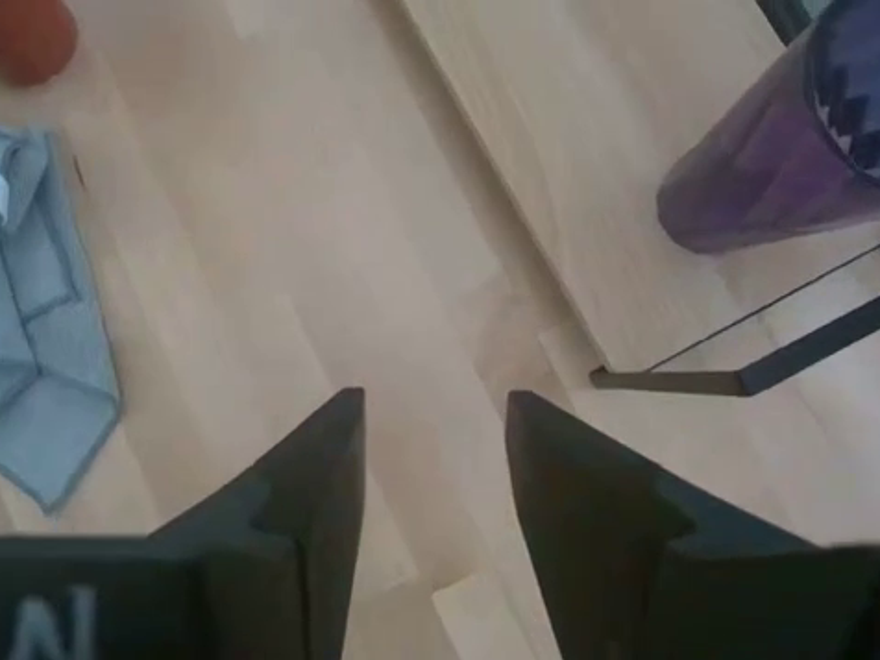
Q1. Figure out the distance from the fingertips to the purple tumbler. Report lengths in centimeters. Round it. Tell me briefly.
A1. The distance from the fingertips to the purple tumbler is 21 cm.

